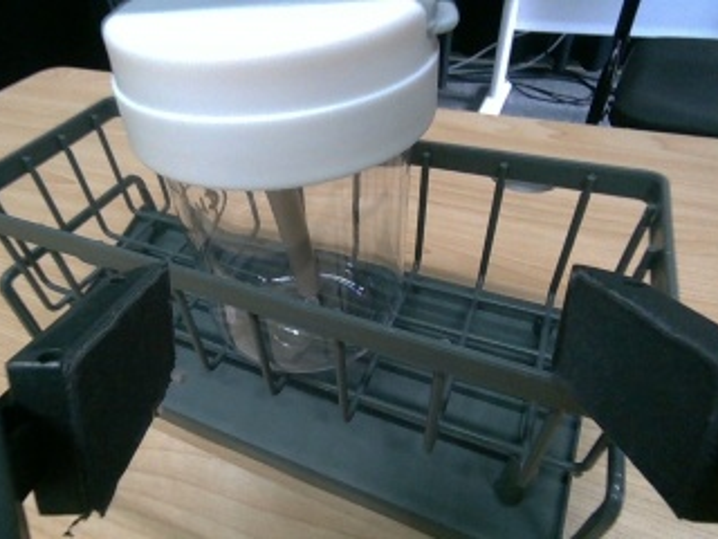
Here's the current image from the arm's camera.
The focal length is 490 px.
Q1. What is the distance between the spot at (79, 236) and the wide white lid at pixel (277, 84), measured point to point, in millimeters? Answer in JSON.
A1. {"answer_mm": 89}

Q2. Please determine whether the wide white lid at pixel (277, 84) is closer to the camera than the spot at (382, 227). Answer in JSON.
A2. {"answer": true}

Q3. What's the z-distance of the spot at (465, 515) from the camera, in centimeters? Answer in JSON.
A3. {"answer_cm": 16.8}

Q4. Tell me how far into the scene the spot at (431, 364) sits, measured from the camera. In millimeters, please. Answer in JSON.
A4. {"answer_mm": 115}

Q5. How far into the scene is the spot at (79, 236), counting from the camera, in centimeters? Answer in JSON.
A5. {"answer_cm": 14.3}

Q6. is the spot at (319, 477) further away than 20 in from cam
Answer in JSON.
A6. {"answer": false}

